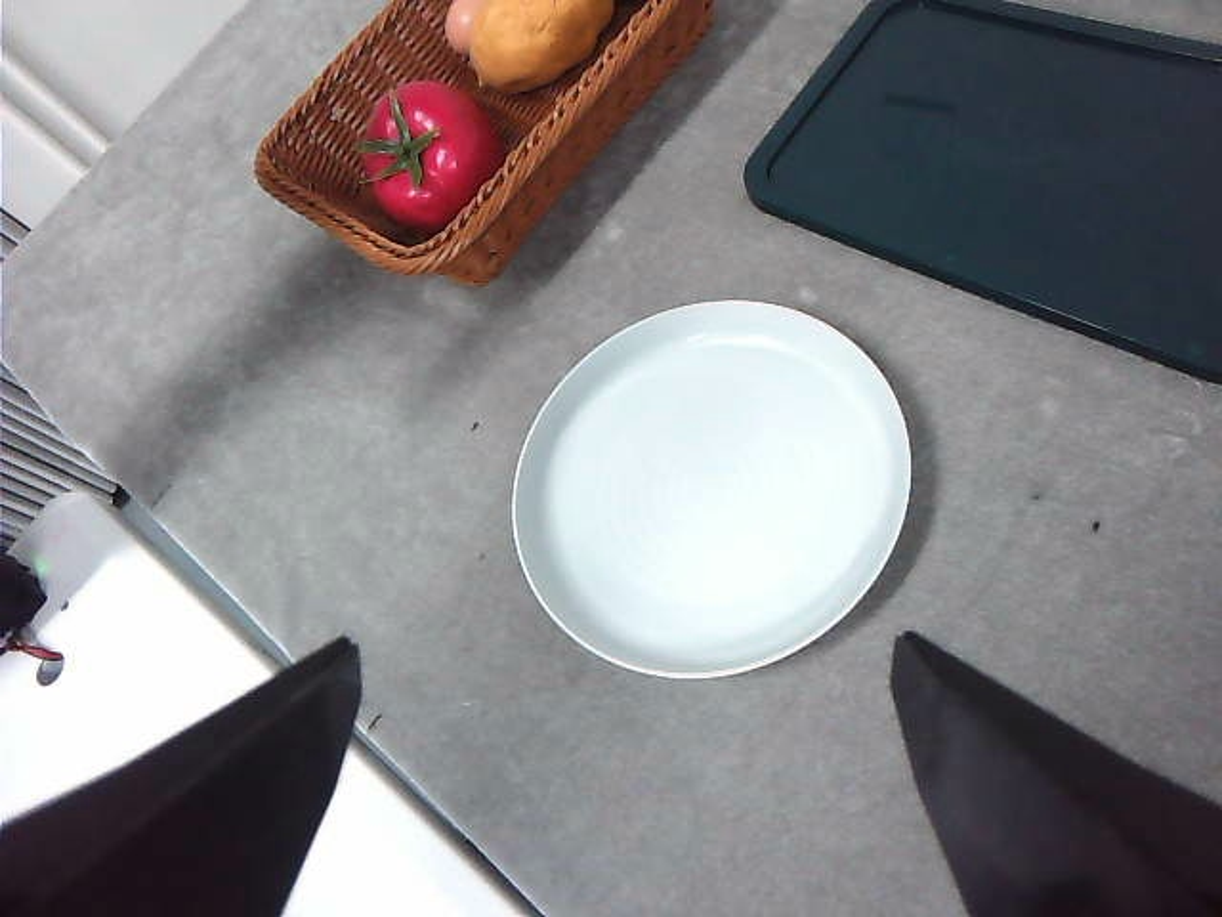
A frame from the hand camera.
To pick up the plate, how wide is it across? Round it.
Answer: 18 cm
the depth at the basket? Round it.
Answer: 45 cm
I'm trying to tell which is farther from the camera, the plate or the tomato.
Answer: the tomato
